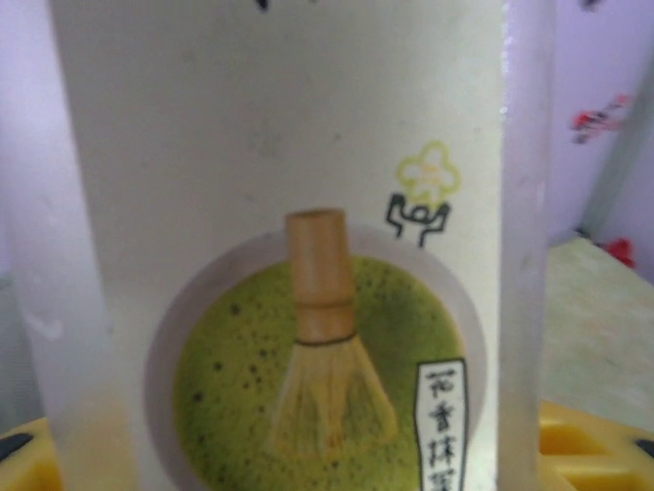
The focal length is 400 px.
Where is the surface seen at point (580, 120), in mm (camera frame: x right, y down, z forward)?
(407, -200, 637)

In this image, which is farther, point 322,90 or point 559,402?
point 559,402

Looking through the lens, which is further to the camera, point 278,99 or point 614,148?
point 614,148

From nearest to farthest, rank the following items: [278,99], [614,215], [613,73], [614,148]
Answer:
[278,99] < [613,73] < [614,148] < [614,215]

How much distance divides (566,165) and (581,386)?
0.37m

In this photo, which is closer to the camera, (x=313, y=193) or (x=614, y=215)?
(x=313, y=193)

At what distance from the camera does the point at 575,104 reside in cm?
61.4

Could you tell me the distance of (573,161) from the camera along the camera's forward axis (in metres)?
0.69

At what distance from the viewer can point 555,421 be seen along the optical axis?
0.07 m

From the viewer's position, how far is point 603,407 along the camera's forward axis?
0.51 meters

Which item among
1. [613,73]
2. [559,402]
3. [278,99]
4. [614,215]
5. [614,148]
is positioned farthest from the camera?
[614,215]

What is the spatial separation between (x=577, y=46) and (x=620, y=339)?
0.42 metres

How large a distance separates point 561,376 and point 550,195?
33.0 centimetres

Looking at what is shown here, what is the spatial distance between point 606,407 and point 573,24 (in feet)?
1.65

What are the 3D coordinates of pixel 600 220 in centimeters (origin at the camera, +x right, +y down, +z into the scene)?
(53.2, -4.8, 77.4)

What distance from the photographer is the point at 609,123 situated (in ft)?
2.18

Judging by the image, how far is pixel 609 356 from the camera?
56.4 centimetres

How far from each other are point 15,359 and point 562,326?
0.68m

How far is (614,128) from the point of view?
676 mm

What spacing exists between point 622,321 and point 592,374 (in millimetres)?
127

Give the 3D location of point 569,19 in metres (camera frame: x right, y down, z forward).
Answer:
(0.320, -0.297, 0.525)

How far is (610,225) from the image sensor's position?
2.525ft

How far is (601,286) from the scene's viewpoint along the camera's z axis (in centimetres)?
66.5
